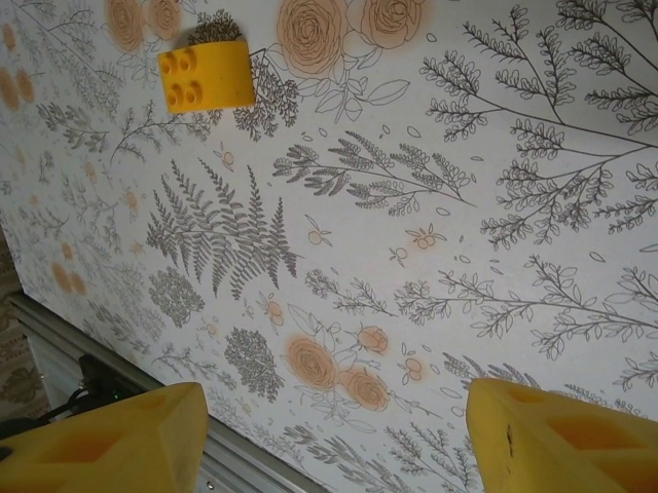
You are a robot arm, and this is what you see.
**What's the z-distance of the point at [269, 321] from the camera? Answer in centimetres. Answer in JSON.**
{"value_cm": 27.3}

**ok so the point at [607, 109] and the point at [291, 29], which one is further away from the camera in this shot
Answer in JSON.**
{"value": "point at [291, 29]"}

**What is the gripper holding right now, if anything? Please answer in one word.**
Nothing

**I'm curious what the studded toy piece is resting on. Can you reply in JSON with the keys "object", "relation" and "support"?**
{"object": "yellow toy brick", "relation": "on", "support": "floral-patterned surface"}

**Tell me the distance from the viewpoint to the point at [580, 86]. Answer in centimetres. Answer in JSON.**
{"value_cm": 13.6}

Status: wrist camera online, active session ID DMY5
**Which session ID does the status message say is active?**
The active session ID is DMY5.

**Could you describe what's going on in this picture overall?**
A camera looks down at a pale surface covered in a botanical pattern of grey leafy sprigs and peach-orange flowers. A yellow toy brick with studs lies near the top, and two yellow gripper fingers reach in from the bottom corners. A metal rail runs along the lower left edge of the surface.

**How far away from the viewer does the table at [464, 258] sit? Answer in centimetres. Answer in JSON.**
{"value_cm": 18.0}

